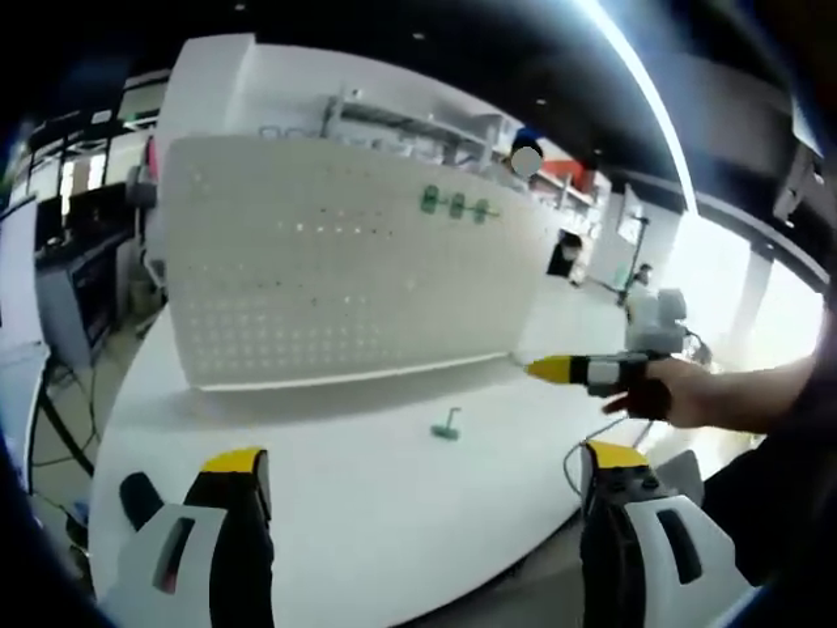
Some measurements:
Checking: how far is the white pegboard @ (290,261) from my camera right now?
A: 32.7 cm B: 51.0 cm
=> A
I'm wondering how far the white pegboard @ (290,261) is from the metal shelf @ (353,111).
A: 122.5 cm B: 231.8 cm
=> B
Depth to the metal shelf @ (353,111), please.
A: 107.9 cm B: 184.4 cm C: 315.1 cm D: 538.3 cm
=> B
